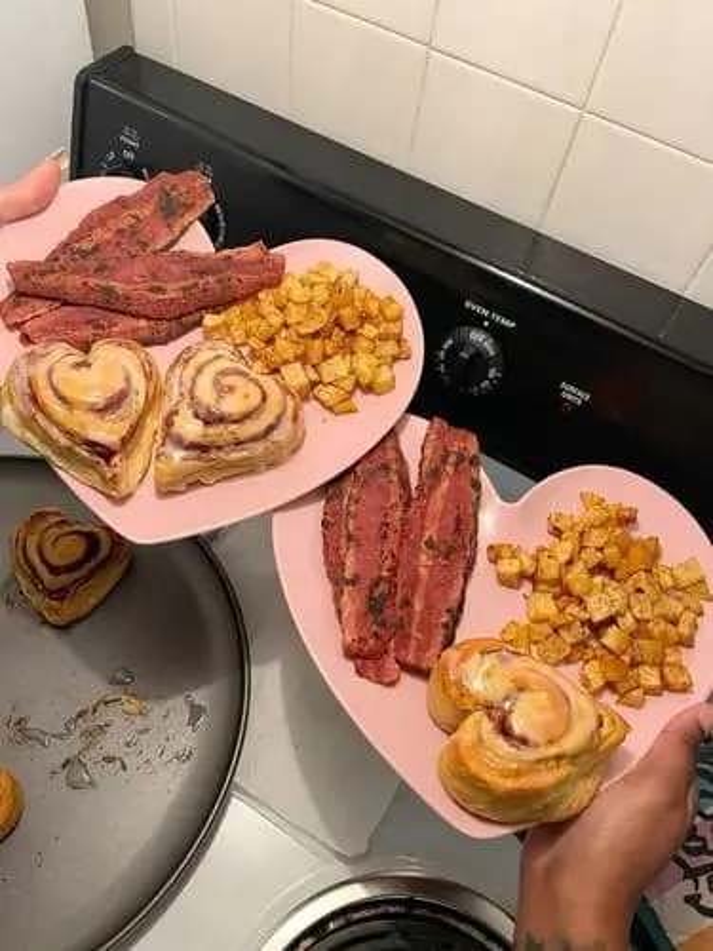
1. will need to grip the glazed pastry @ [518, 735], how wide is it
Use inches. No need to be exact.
4 inches.
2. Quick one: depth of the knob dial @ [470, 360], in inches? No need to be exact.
38 inches.
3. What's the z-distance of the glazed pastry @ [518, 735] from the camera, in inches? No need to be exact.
32 inches.
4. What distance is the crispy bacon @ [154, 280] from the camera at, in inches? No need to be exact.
37 inches.
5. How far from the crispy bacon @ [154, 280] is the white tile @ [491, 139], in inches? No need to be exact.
9 inches.
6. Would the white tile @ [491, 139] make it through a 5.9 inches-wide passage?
Yes.
